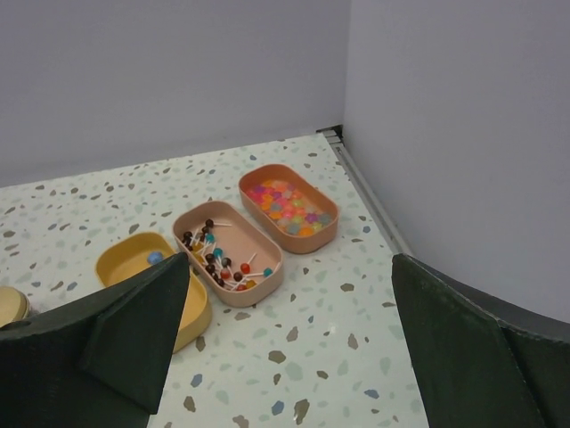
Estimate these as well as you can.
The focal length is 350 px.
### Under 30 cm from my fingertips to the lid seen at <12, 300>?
nope

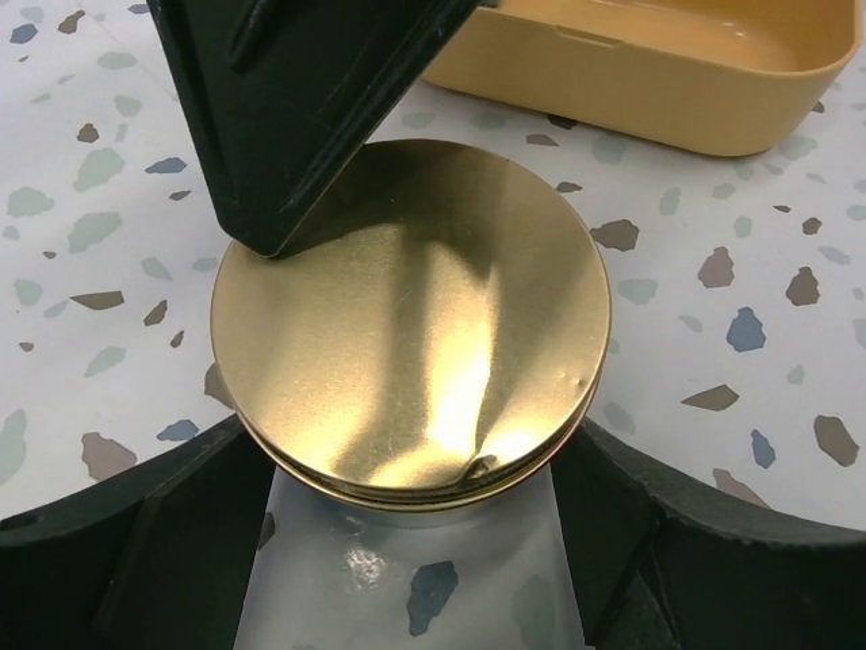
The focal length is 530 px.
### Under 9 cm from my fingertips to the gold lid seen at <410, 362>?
yep

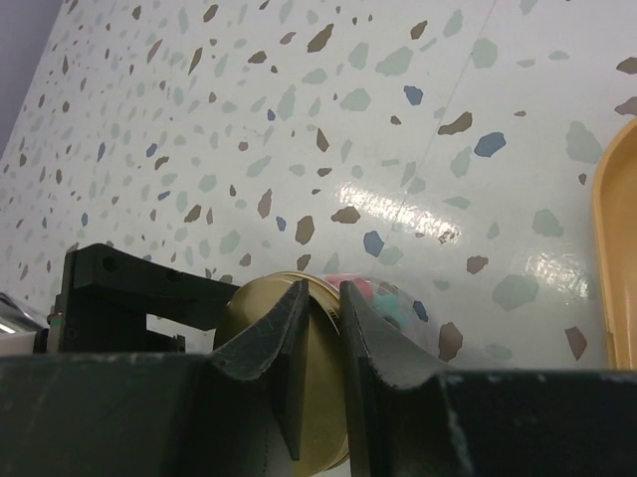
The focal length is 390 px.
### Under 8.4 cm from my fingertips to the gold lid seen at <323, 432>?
yep

